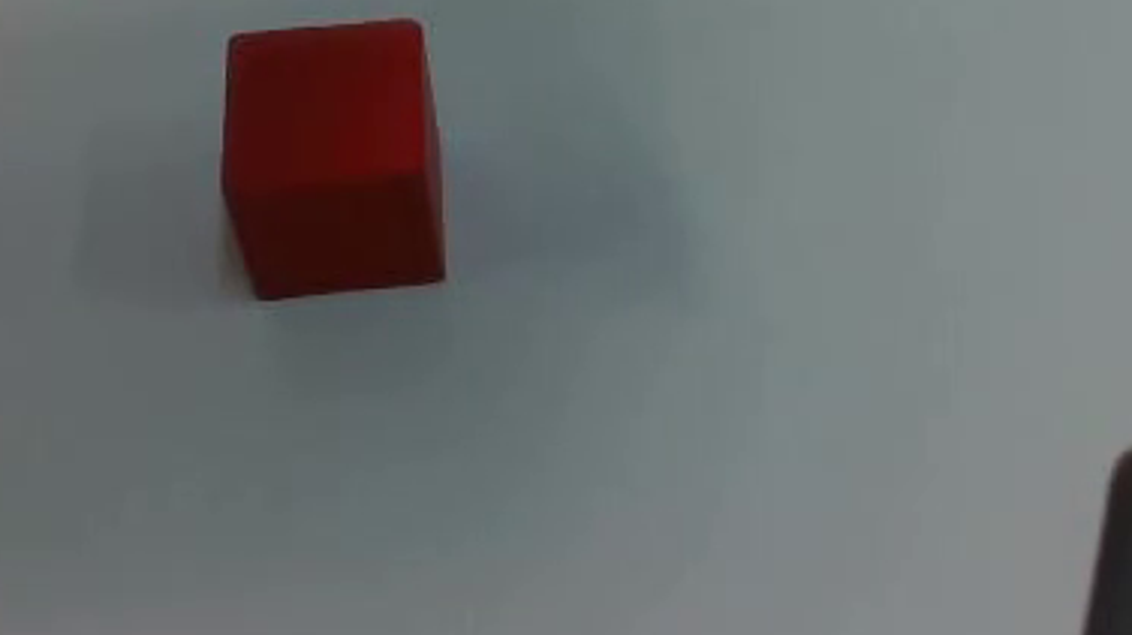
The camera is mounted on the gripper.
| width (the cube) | 0.051 m |
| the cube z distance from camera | 0.432 m |
